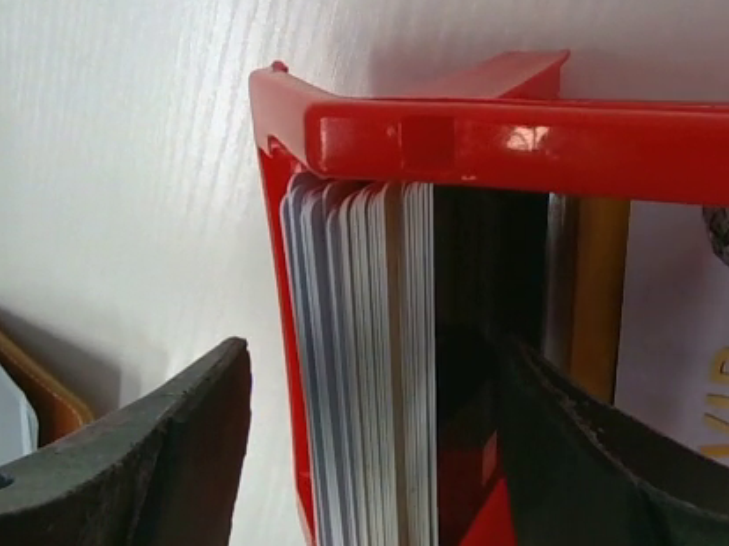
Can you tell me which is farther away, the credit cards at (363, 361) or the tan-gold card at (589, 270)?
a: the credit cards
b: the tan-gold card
b
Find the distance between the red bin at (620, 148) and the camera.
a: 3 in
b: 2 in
a
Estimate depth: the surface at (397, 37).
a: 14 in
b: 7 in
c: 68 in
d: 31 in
b
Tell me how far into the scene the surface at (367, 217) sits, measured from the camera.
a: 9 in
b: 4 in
b
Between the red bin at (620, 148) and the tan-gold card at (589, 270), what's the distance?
3 in
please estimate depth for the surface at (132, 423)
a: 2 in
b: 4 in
b
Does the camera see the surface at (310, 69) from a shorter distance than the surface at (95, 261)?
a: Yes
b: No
a
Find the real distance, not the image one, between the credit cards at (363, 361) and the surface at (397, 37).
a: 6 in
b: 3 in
b
